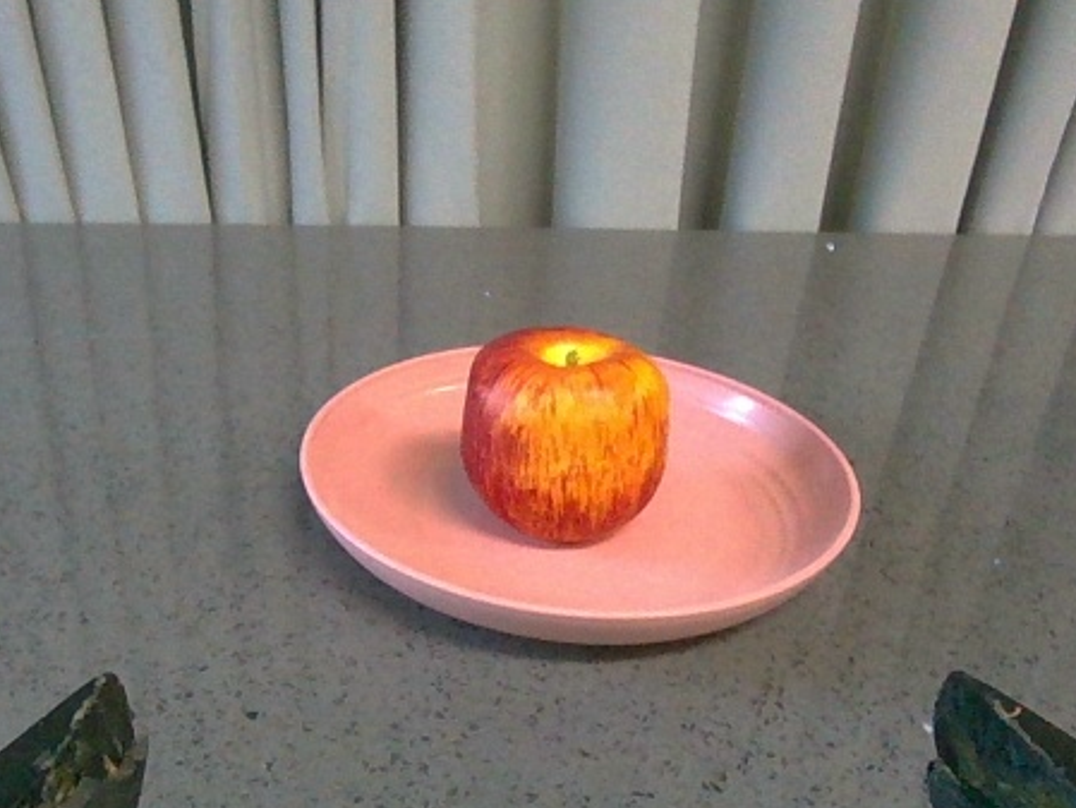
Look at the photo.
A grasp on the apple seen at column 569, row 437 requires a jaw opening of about 6.5 centimetres.
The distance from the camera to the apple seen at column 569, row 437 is 29.6 centimetres.
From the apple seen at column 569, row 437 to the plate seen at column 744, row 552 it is 8.2 centimetres.
